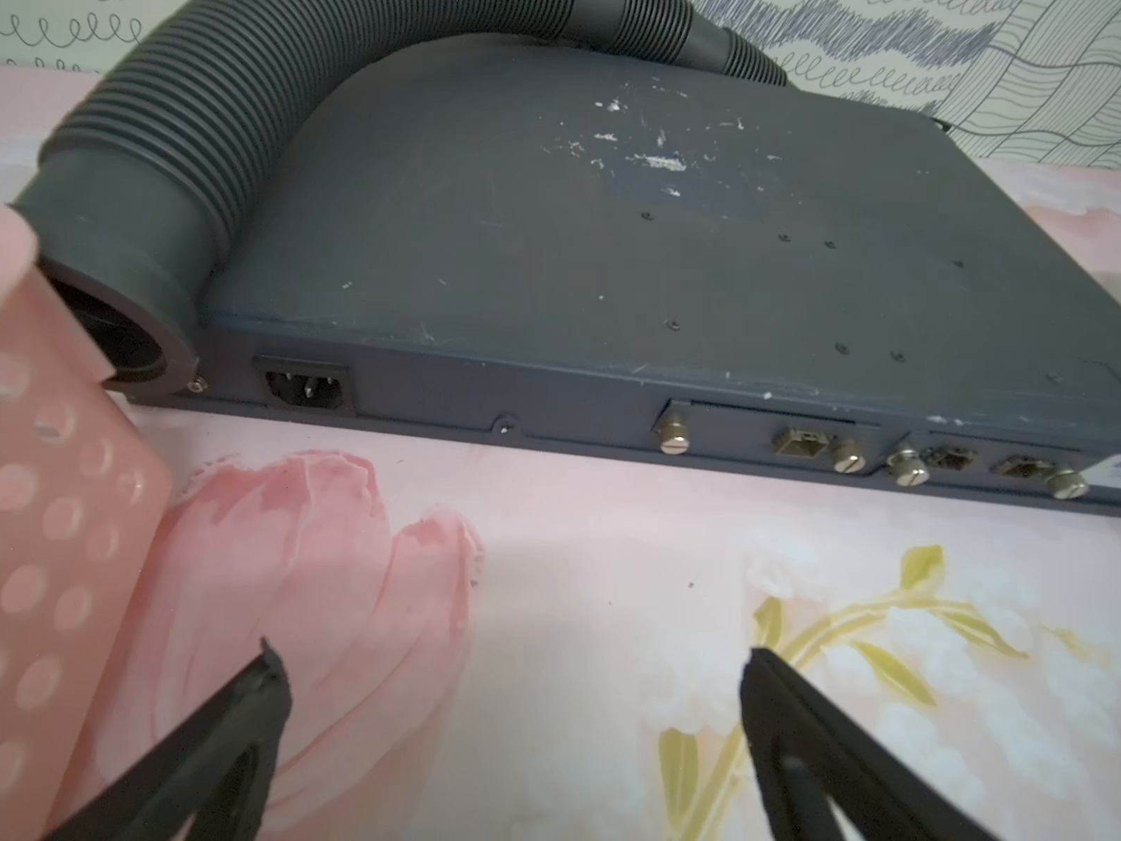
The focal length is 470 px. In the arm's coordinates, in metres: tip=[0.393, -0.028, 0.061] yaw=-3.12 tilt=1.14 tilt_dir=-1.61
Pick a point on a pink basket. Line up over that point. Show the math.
Pink basket: at (7, 477)
Going straight down, the gripper lands at: (494, 715)
Offset right in the image ≈ -0.098 m
Offset up in the image ≈ 0.026 m
Image right, in the arm's axes = (cos(yaw), sin(yaw)) = (cos(-3.12), sin(-3.12)) = (-1.000, -0.022)
Image up, in the arm's axes = (-sin(yaw), cos(yaw)) = (0.022, -1.000)
Move = offset right × image right + offset up × image up = -0.098 × (-1.000, -0.022) + 0.026 × (0.022, -1.000) = (0.099, -0.024) m
Goal = tip + move = (0.393, -0.028) + (0.099, -0.024) = (0.492, -0.052) m
Distance to move = √(0.099² + (-0.024)²) = 0.102 m
Lined up to begin with (within 0.02 m)? 0.102 ≥ 0.02, so no
